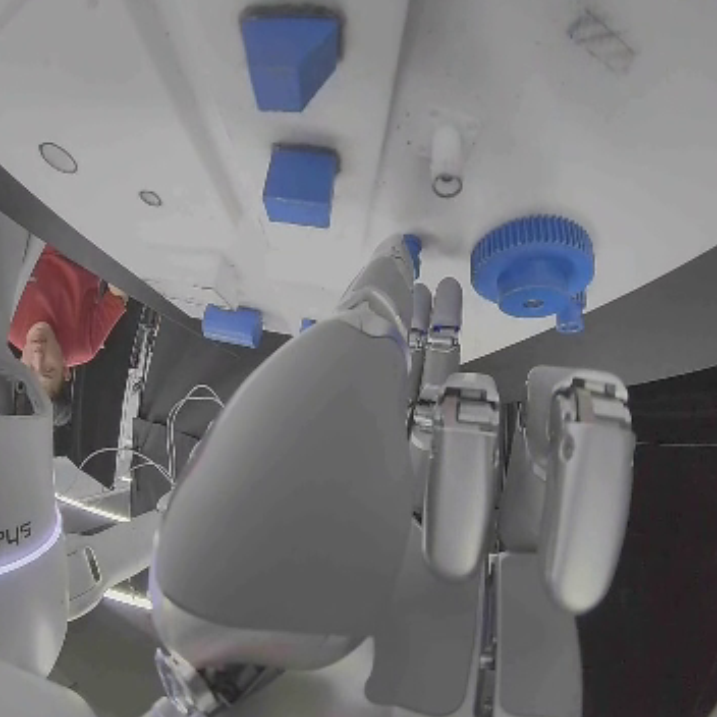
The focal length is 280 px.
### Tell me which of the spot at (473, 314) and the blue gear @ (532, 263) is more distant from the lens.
the spot at (473, 314)

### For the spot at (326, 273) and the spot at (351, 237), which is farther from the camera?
the spot at (326, 273)

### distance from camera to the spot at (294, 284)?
0.203 m

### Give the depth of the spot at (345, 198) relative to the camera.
0.103 m

